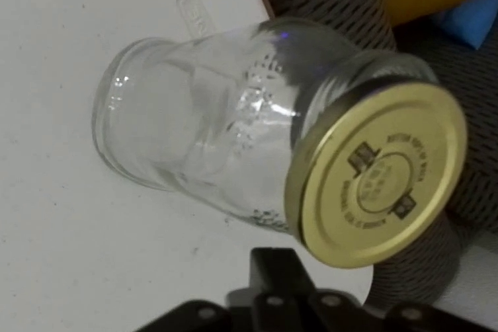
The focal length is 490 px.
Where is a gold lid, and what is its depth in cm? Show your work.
Position in the image: (375, 174)
Opposite edges: (309, 251), (443, 88)
Apparent size = √((443 - 309)² + (251 - 88)²) = 211 px
Real size ≈ 6.6 cm
Depth = focal length · real size / apparent size = 490 · 6.6 / 211 = 15.3 cm
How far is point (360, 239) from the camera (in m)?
0.164
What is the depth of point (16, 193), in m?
0.269
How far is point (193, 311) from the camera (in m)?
0.120
